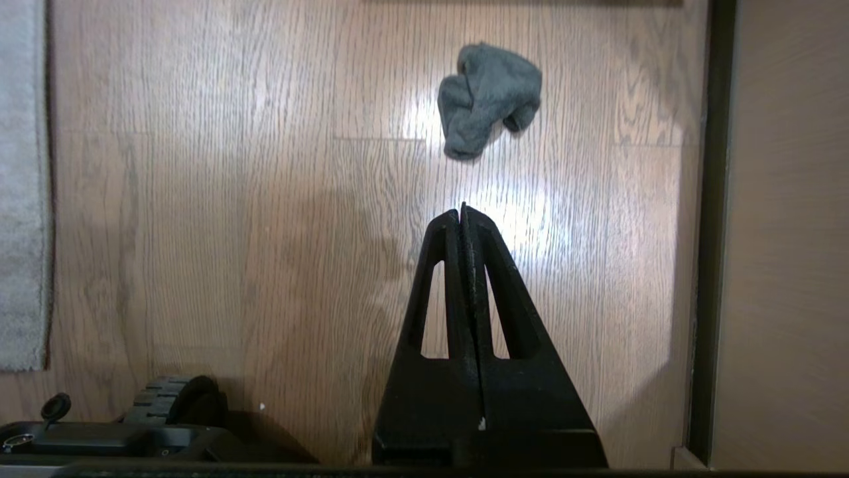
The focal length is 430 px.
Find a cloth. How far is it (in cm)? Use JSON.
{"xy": [488, 95], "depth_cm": 50.8}
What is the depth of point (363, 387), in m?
0.595
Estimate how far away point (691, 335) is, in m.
0.585
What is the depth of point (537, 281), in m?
0.585
